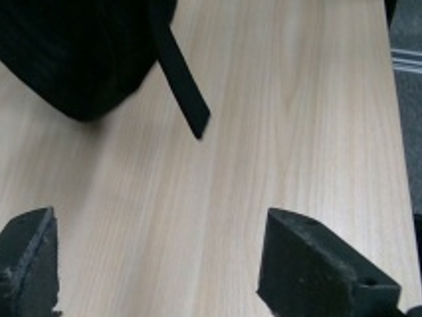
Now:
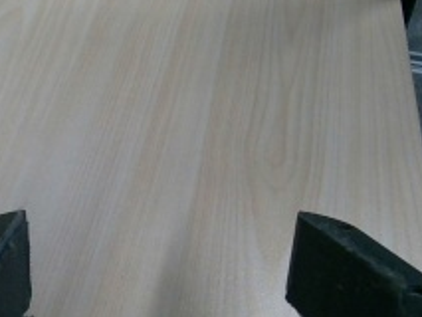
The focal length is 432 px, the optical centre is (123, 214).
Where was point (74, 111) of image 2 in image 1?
[80, 199]
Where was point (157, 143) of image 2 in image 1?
[160, 232]
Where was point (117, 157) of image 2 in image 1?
[123, 248]
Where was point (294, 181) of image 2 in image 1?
hidden
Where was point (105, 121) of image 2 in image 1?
[111, 209]
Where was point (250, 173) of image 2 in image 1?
[249, 262]
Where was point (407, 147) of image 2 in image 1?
[397, 230]
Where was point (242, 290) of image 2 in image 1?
out of view
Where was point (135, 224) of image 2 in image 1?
out of view
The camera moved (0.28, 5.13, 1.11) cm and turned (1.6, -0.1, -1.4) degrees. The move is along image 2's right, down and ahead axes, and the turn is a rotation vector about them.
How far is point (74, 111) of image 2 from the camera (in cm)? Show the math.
Match in image 1: (80, 199)
Lens distortion: small
With the camera's turn undone = (80, 199) rotated by (-1.6, 0.1, 1.4) degrees = (81, 210)
Shift in y = 210 - 111 = 99 px
Pixels from centre = 210 - 214 = -4 px
Depth = (focal length * move down - pixels from centre * move ahead) / shift = (432 * 5.13 - (-4) * 1.11) / 99 = (2216.16 - (-4.44)) / 99 = 2220.6 / 99 = 22.4 cm
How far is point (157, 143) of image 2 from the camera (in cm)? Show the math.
Match in image 1: (160, 232)
Lens distortion: small
With the camera's turn undone = (160, 232) rotated by (-1.6, 0.1, 1.4) degrees = (160, 245)
Shift in y = 245 - 143 = 102 px
Pixels from centre = 245 - 214 = 31 px
Depth = (focal length * move down - pixels from centre * move ahead) / shift = (432 * 5.13 - 31 * 1.11) / 102 = (2216.16 - 34.41) / 102 = 2181.75 / 102 = 21.4 cm
